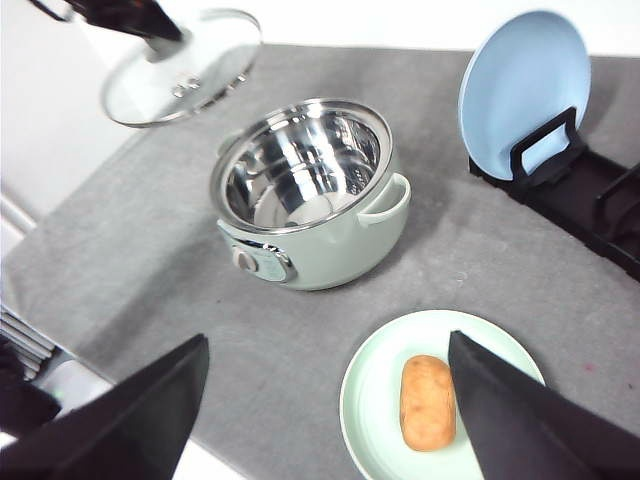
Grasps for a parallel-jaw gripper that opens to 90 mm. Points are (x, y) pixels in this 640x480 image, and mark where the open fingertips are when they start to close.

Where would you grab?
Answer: [[390, 410], [461, 400]]

